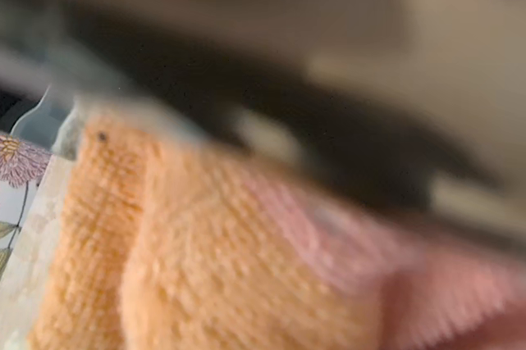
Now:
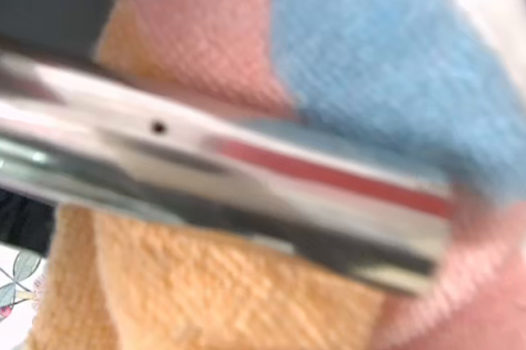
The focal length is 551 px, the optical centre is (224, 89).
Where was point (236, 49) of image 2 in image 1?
moved
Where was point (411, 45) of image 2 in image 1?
moved
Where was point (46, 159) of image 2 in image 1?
moved
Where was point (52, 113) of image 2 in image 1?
moved
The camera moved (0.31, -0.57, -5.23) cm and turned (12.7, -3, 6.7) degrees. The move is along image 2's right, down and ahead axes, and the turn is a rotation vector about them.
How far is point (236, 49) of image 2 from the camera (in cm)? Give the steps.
Same point in image 1: it moved, so can't triangulate
Depth by eye ≈ 6.6 cm
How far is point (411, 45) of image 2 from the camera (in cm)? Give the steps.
Same point in image 1: it moved, so can't triangulate
Depth by eye ≈ 6.0 cm
